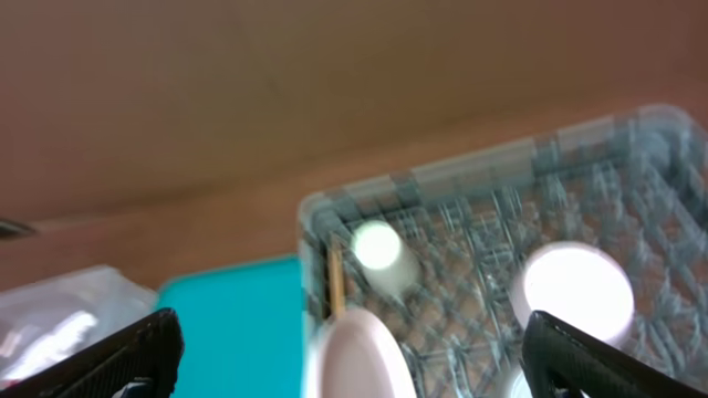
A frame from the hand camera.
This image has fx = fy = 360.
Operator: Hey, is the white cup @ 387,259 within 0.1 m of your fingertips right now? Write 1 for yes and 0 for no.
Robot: 0
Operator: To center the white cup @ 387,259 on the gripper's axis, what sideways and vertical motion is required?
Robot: 0.041 m right / 0.169 m down
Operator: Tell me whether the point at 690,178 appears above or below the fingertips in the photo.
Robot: above
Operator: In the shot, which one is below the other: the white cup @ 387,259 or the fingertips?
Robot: the fingertips
